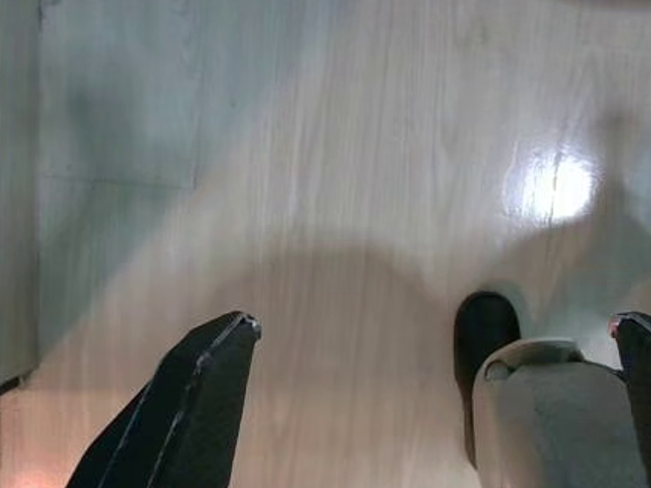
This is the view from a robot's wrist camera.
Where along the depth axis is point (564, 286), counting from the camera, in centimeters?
62

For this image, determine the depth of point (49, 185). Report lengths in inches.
26

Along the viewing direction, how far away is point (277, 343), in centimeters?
66

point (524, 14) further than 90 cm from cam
No

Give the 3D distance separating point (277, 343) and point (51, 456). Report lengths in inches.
11

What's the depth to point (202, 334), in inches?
4

